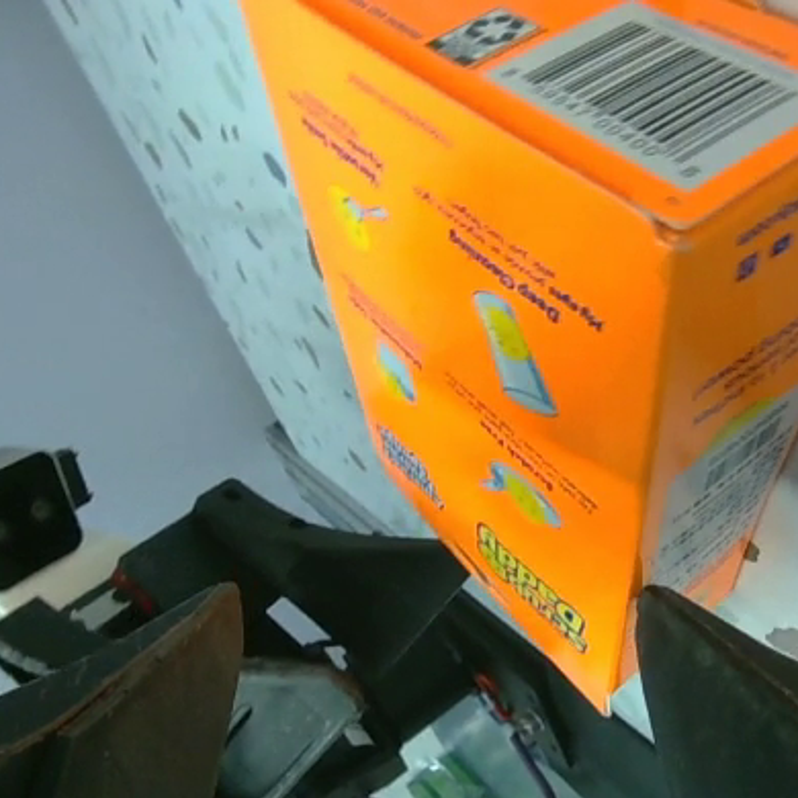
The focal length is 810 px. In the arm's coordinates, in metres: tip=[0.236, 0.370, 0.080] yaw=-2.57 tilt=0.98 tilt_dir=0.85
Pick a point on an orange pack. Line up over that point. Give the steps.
Orange pack: pixel (596, 215)
Where the gripper would land: (544, 530)
Offset right in the image ≈ -0.003 m
Offset up in the image ≈ 0.077 m
Image right, in the arm's axes = (cos(yaw), sin(yaw)) = (cos(-2.57), sin(-2.57)) = (-0.841, -0.541)
Image up, in the arm's axes = (-sin(yaw), cos(yaw)) = (0.541, -0.841)
Move = offset right · image right + offset up · image up = -0.003 · (-0.841, -0.541) + 0.077 · (0.541, -0.841) = (0.044, -0.063) m
New position = tip + move = (0.236, 0.370) + (0.044, -0.063) = (0.280, 0.307) m
Distance to move = √(0.044² + (-0.063)²) = 0.077 m
Lined up before the move (within 0.02 m)? 0.077 ≥ 0.02, so no
